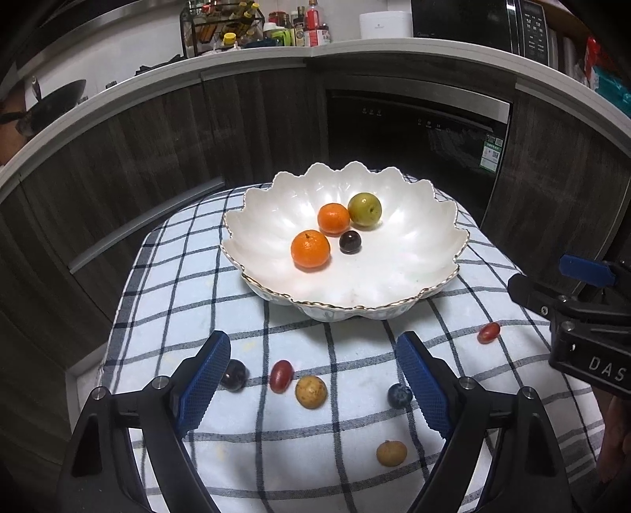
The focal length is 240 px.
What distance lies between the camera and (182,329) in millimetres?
238

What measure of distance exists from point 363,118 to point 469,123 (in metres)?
0.337

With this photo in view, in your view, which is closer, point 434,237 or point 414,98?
point 434,237

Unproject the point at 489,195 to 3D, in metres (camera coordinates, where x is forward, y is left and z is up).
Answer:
(0.447, -0.423, 0.174)

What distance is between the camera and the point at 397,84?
0.464 meters

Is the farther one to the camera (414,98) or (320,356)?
(414,98)

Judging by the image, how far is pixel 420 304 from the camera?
9.64 inches

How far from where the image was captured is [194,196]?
642mm

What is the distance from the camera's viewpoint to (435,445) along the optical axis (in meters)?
0.137

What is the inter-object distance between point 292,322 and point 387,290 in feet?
0.347

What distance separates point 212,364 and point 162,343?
0.190m

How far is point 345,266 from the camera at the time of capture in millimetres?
286

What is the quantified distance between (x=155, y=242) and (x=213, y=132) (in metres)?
0.408

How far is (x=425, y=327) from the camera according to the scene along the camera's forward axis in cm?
22.3

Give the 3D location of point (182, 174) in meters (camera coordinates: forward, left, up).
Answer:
(0.588, 0.374, 0.273)

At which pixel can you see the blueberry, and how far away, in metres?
(399,395), 0.166 metres

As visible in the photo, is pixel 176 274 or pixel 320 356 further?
pixel 176 274

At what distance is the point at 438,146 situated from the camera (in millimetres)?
492
